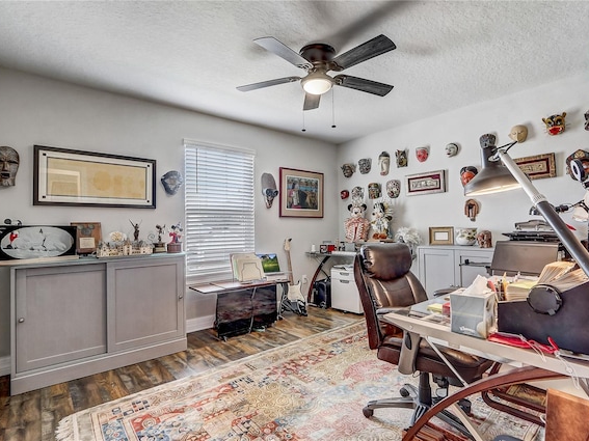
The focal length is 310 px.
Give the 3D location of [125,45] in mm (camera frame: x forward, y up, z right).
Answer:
(2439, 1354, -1304)

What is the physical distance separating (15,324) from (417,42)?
378cm

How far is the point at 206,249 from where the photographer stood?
3.99 meters

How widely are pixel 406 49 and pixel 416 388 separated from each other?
103 inches

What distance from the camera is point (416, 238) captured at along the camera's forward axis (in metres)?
4.20

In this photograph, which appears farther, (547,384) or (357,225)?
(357,225)

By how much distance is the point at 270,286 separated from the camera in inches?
157

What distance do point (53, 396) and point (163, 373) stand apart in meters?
0.75

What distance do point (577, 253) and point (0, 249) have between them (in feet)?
12.0

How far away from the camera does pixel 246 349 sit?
320 centimetres

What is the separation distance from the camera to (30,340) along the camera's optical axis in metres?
2.48

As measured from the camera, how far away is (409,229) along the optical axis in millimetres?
4283

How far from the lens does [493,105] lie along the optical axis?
360cm

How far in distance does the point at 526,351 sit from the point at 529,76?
309 centimetres

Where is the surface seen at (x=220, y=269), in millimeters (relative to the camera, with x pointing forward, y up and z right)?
(4081, -634, -954)

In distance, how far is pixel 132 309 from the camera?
293 cm

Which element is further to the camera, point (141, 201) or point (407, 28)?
point (141, 201)

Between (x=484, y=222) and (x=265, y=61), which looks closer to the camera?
(x=265, y=61)

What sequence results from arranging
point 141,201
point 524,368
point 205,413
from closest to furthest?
point 524,368 → point 205,413 → point 141,201

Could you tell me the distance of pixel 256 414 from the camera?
6.82ft

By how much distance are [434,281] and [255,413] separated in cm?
261

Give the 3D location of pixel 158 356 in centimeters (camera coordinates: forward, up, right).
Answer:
(305, -131, -131)

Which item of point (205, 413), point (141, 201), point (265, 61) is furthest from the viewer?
point (141, 201)
